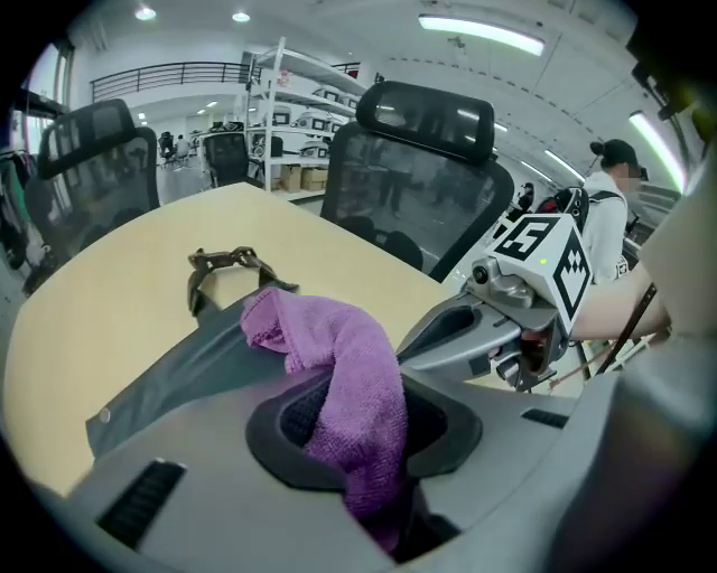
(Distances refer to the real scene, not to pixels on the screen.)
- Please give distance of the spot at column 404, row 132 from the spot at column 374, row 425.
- The segment joining the spot at column 404, row 132 and the spot at column 374, row 425 has a length of 525 millimeters.
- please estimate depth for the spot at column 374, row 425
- The spot at column 374, row 425 is at a depth of 64 millimeters.
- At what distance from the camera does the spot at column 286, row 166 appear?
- Looking through the camera, the spot at column 286, row 166 is about 1821 millimeters away.
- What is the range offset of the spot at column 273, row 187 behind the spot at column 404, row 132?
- Relative to the camera, the spot at column 273, row 187 is deeper than the spot at column 404, row 132 by 1584 millimeters.
